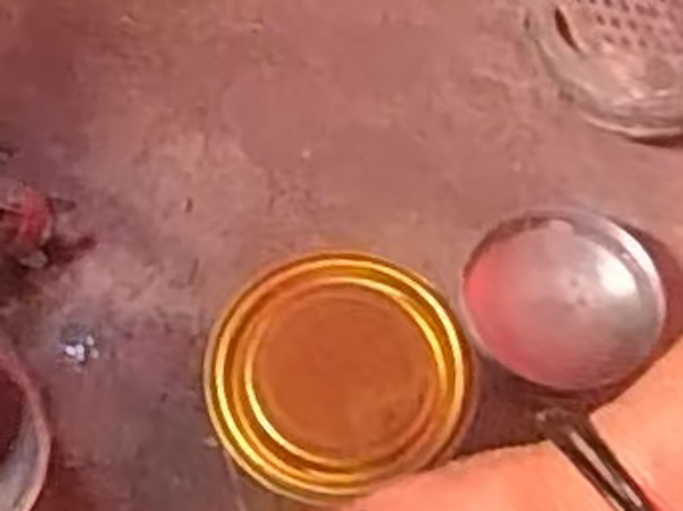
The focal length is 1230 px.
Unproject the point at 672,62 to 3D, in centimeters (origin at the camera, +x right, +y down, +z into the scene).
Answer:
(12.5, -7.3, 47.9)

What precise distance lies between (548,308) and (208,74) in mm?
173

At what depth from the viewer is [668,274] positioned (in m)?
0.475

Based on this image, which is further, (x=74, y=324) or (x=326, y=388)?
(x=74, y=324)

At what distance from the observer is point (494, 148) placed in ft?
1.676

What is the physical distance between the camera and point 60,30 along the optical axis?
1.743ft

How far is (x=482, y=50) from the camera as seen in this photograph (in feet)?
1.747

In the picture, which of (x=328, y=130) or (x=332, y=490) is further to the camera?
(x=328, y=130)

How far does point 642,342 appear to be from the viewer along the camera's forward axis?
1.539ft

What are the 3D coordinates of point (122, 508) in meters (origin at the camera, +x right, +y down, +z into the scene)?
(-0.080, 0.093, 0.447)

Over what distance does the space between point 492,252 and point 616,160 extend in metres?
0.069

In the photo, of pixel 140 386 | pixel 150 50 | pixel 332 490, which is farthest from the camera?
pixel 150 50

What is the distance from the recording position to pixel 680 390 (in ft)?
0.834

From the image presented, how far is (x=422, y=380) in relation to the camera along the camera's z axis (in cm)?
33.1

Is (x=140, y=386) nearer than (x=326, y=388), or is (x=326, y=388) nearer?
(x=326, y=388)

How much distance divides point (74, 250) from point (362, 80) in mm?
140

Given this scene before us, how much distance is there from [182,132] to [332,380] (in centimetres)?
21.2

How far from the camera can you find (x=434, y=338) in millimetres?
336

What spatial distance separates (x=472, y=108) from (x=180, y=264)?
138mm

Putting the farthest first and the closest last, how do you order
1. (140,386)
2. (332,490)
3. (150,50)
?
(150,50)
(140,386)
(332,490)

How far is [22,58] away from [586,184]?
243mm

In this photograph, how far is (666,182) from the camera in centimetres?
50.9

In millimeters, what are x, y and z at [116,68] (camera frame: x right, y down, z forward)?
(-97, -81, 527)
